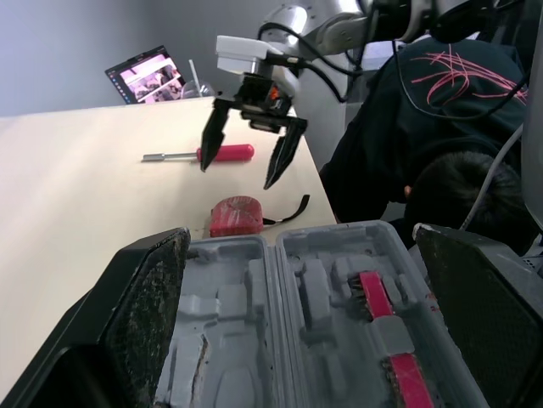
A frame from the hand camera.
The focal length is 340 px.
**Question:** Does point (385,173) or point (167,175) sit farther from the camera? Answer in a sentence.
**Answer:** Of point (385,173) and point (167,175), the one with the larger depth is point (385,173).

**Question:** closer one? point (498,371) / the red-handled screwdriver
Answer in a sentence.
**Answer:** Of the red-handled screwdriver and point (498,371), the one nearer the lens is point (498,371).

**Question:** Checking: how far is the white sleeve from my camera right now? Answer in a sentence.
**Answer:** I can't see the white sleeve here.

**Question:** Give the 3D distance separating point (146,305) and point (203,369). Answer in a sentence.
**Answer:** In the real scene, point (146,305) and point (203,369) are separated by 0.202m, point to point.

